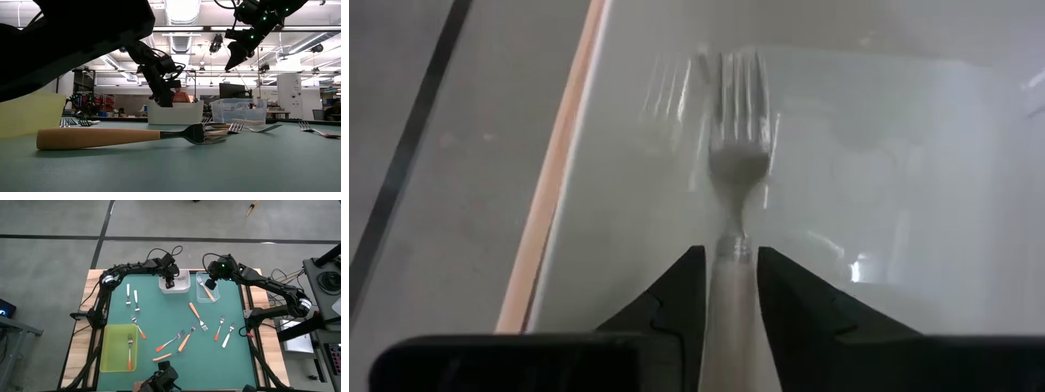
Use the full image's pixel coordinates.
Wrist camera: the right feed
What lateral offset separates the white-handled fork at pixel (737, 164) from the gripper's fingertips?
It's 0.3 cm right.
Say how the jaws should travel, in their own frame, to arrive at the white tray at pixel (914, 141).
It needs 6.5 cm right, 3.2 cm up and 2.5 cm forward.
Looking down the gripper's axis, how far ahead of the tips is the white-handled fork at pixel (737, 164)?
2.2 cm in the pointing direction.
